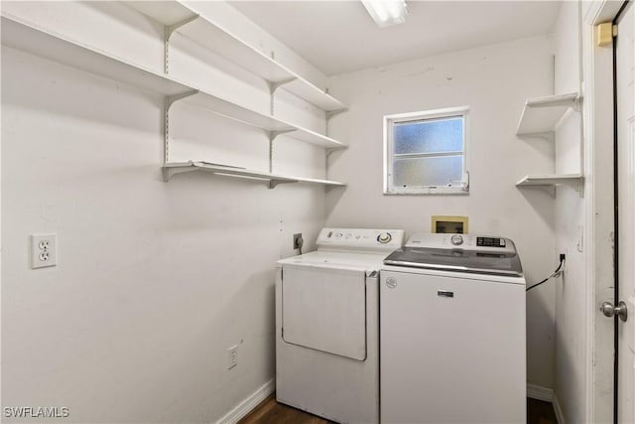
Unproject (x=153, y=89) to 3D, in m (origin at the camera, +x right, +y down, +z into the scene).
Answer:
(-0.74, -0.55, 1.43)

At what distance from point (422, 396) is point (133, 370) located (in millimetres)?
1426

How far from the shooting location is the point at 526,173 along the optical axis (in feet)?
7.25

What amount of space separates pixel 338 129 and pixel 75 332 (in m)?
2.31

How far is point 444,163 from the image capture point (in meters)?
2.54

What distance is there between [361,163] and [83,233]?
2056 mm

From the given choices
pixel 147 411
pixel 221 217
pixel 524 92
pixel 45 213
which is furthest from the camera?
pixel 524 92

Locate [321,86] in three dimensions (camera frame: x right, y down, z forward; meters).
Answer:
(0.04, -1.10, 2.82)

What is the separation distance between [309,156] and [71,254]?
5.93ft

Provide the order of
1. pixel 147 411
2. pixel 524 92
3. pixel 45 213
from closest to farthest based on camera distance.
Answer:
pixel 45 213
pixel 147 411
pixel 524 92

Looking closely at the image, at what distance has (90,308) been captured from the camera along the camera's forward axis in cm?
124

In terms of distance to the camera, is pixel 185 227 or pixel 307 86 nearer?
pixel 185 227

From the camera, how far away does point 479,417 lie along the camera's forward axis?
1.57 metres

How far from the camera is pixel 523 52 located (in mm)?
2213

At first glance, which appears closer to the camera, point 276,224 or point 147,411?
point 147,411

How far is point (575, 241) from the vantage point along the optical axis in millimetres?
1531

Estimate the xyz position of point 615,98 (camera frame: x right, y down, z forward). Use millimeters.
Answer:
(1141, -433, 1223)

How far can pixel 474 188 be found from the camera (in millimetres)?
2363

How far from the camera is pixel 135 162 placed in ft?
4.58

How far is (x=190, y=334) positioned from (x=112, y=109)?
112 cm

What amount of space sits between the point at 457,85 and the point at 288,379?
2412 millimetres

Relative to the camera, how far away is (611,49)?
4.02 feet

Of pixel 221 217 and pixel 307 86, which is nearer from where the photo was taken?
pixel 221 217
